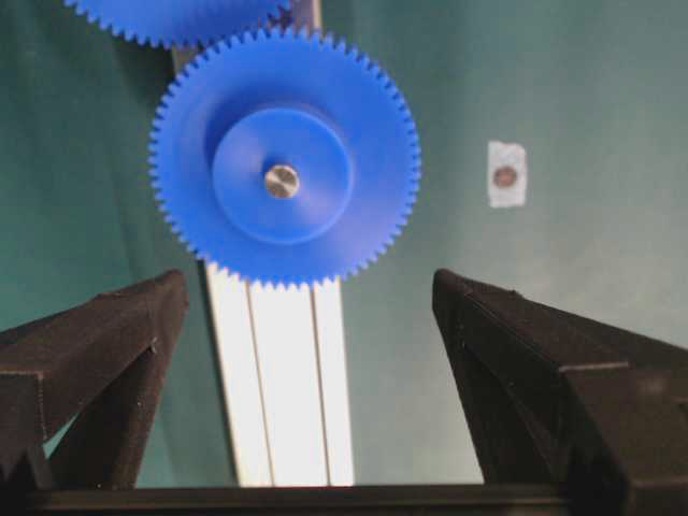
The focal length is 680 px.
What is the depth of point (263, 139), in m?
0.247
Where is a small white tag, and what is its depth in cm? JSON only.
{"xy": [505, 173], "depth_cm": 33.2}
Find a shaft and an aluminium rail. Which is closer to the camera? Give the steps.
Shaft: pixel (282, 178), depth ≈ 25.0 cm
Aluminium rail: pixel (282, 376), depth ≈ 36.1 cm
Comparison: 25.0 < 36.1
Answer: shaft
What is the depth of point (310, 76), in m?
0.245
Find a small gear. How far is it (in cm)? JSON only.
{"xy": [285, 158], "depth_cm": 24.9}
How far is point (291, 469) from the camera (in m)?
0.385
